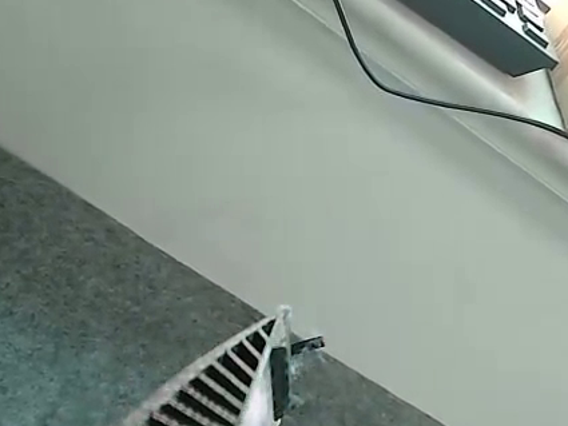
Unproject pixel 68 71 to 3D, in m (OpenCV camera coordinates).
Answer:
(-0.139, -0.092, 0.409)

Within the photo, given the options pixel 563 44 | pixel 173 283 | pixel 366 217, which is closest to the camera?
pixel 563 44

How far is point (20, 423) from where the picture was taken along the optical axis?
353mm

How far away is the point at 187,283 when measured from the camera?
18.63 inches

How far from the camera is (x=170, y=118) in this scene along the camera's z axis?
40.2 centimetres

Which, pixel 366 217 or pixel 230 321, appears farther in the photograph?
pixel 230 321

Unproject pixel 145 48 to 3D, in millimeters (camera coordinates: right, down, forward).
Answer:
(-83, -99, 377)

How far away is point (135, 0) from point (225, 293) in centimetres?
22.6

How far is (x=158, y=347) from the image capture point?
42.5 cm

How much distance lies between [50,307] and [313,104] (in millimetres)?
219

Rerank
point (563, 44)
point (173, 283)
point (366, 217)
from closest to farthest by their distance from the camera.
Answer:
1. point (563, 44)
2. point (366, 217)
3. point (173, 283)

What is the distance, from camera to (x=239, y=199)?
423mm

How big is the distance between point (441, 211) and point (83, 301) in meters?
0.249

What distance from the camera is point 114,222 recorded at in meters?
0.479

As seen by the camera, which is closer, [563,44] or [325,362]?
[563,44]

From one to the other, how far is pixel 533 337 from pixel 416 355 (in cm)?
9.1

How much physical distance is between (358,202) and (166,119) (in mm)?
137

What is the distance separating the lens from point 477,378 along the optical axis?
0.446 m

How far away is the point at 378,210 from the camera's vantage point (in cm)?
38.6

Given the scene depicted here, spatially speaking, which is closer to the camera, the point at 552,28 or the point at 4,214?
the point at 552,28

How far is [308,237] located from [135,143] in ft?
0.442

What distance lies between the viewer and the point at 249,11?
0.334m

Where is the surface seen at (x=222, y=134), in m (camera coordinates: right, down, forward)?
(-0.039, -0.051, 0.394)
